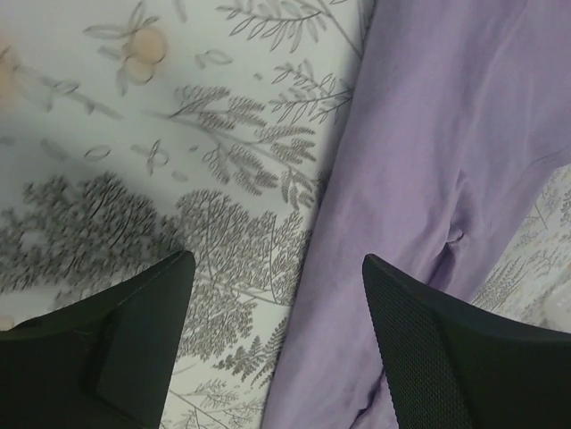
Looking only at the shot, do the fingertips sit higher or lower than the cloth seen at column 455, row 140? lower
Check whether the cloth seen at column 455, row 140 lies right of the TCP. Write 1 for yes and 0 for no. 1
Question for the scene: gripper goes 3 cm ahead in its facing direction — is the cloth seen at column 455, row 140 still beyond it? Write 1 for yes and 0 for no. 1
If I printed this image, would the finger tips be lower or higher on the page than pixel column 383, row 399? higher
